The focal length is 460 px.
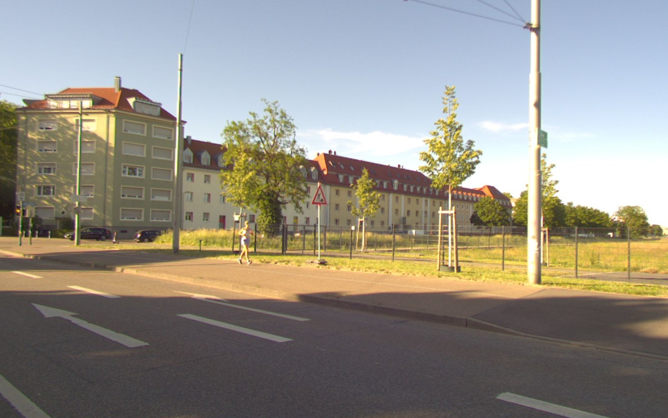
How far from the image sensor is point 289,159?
51692 mm

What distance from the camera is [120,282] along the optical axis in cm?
1569

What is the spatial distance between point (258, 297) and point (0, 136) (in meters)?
68.8

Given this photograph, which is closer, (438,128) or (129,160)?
(438,128)

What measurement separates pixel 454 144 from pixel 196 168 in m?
62.5

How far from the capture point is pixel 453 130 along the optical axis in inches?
601

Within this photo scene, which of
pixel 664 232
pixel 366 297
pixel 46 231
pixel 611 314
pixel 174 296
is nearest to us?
pixel 611 314

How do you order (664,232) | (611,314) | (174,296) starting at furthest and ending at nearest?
(664,232), (174,296), (611,314)

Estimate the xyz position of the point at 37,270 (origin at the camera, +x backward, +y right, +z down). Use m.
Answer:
(-20.51, -12.97, 2.61)

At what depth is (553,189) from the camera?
2464cm

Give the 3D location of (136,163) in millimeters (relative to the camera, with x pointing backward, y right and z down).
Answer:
(-64096, -27158, -6120)

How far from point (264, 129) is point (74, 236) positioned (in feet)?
78.2

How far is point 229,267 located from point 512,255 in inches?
1301

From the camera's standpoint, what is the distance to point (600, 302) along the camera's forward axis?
9602mm

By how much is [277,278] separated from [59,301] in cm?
609

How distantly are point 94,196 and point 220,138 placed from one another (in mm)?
21699

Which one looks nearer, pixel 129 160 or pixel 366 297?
pixel 366 297

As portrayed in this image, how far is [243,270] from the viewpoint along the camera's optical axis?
18.0 m

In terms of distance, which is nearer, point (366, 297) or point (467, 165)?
point (366, 297)

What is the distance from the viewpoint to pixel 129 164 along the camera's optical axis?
63.4 m

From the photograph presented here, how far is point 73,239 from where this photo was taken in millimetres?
50818

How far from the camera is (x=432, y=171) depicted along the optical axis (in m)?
15.2

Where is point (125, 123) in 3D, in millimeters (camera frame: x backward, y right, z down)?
(-63200, -28165, -11159)
